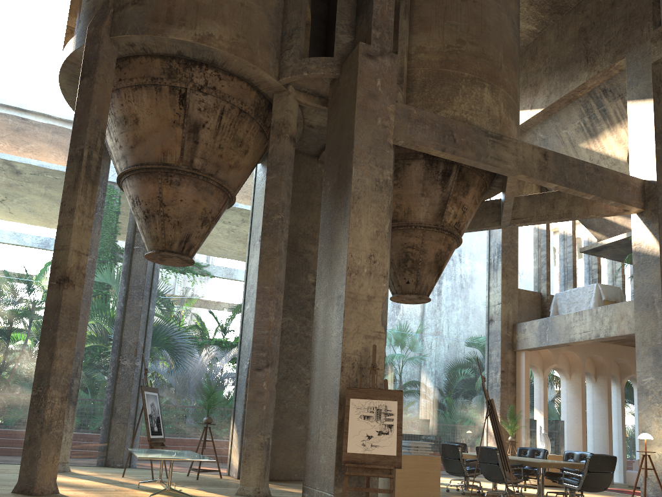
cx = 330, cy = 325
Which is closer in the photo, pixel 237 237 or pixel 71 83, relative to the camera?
pixel 71 83

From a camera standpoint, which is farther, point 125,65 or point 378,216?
point 125,65

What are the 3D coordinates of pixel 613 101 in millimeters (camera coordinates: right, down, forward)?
(6639, -5256, 13336)

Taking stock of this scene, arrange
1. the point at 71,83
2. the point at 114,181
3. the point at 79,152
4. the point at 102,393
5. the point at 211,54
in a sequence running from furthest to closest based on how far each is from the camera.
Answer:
1. the point at 114,181
2. the point at 102,393
3. the point at 71,83
4. the point at 211,54
5. the point at 79,152

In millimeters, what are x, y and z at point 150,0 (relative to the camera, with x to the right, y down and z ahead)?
(-2596, -4657, 8163)

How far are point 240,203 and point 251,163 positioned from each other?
1713 inches

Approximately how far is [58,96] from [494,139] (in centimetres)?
2132

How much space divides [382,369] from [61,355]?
4.16m

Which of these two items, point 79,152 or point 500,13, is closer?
point 79,152

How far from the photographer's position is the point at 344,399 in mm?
7246

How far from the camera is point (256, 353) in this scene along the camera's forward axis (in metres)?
8.49

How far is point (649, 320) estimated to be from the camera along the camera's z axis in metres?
11.0

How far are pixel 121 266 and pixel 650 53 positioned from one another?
40.8 meters

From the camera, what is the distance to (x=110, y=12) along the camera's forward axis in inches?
323

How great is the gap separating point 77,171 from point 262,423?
4.30 m

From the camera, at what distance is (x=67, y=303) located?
24.4ft

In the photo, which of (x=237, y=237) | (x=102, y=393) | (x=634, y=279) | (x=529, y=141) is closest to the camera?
(x=634, y=279)

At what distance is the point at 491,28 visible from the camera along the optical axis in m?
10.5

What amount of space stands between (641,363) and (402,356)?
39828mm

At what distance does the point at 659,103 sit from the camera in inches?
456

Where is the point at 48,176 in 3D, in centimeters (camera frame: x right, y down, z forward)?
(-2150, -1129, 4328)

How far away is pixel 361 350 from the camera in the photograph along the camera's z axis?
24.4ft

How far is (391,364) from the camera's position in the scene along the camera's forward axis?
53482mm
